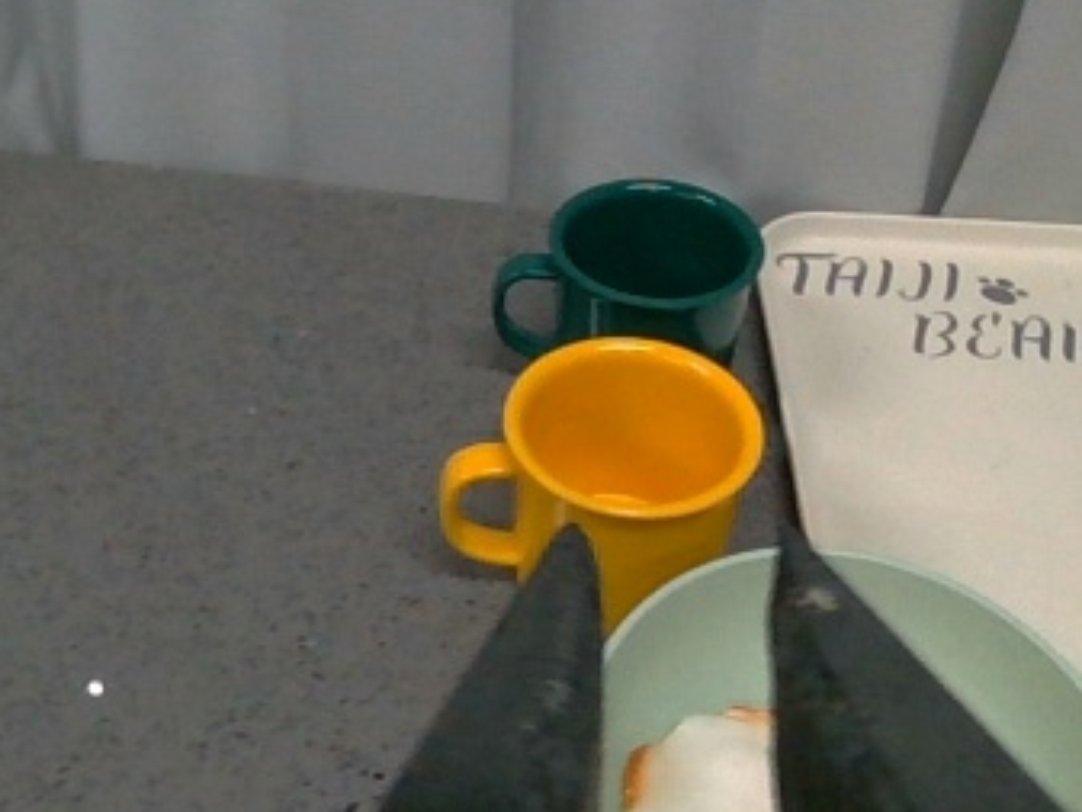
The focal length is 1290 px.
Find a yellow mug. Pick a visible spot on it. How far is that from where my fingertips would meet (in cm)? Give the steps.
Where the fingertips would meet: at (679, 565), depth ≈ 10.2 cm
Yellow mug: at (634, 441), depth ≈ 41.1 cm
Ahead = object depth - fingertip depth = 41.1 - 10.2 = 30.9 cm
Right of the fingertips ≈ 1.7 cm
Down from the fingertips ≈ 1.6 cm
Straight-line distance = √(ahead² + right² + down²) = √(30.9² + 1.7² + 1.6²) = 31.0 cm
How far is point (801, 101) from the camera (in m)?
0.556
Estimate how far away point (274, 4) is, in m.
0.556
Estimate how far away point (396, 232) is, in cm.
58.3
